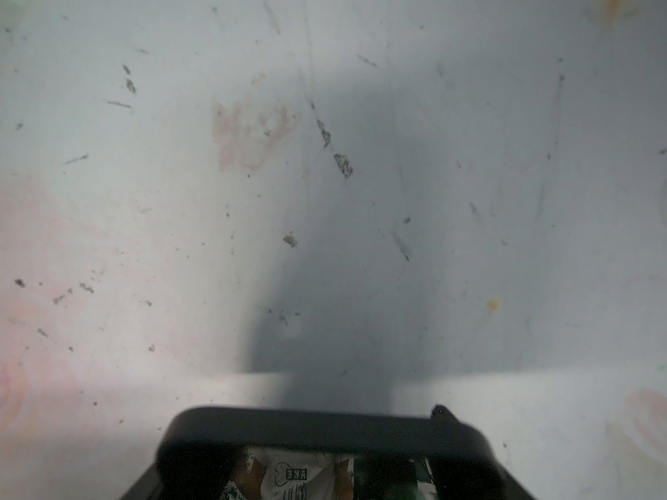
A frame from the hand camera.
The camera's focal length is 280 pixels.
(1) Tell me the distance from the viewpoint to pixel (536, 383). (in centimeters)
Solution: 11.6 cm.
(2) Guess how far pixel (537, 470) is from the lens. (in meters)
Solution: 0.120 m.
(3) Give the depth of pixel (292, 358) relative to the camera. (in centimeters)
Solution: 11.0 cm.
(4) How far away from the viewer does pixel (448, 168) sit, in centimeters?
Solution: 10.7 cm.
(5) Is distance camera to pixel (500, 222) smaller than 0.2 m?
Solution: Yes.
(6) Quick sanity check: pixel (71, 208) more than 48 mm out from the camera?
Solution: Yes.
